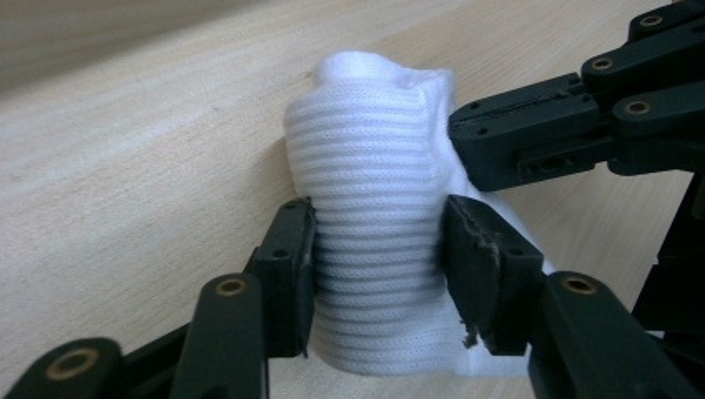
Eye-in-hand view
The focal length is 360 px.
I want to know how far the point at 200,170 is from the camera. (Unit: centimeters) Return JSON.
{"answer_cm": 10.9}
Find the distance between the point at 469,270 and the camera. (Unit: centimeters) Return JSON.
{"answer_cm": 7.5}
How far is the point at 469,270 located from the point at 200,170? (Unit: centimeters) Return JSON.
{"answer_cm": 8.2}
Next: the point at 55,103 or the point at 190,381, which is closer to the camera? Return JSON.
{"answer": "point at 190,381"}
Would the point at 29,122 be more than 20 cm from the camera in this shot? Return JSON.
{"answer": false}
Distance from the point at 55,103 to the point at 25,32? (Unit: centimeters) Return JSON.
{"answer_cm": 2.1}
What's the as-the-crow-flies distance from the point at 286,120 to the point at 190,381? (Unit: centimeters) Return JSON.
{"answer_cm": 5.9}
